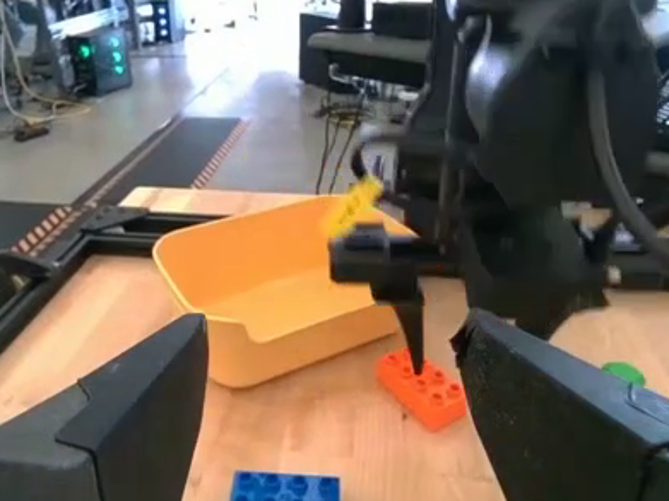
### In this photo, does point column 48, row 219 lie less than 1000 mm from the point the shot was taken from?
no

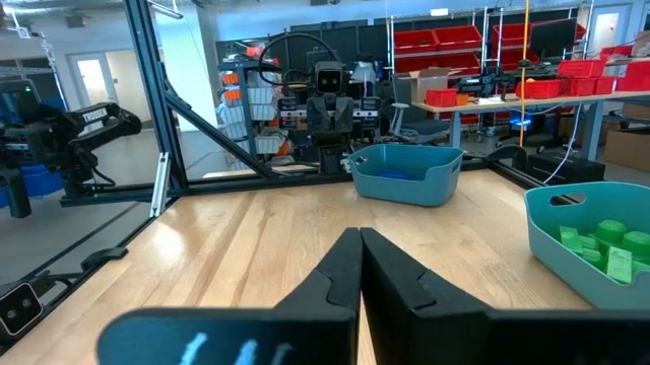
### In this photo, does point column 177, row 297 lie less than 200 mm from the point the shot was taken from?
no

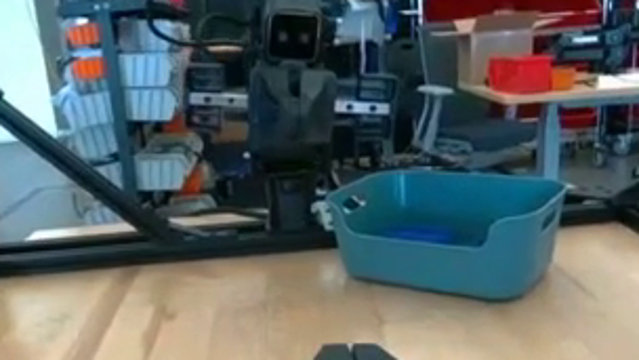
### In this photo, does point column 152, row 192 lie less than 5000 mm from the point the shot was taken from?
yes

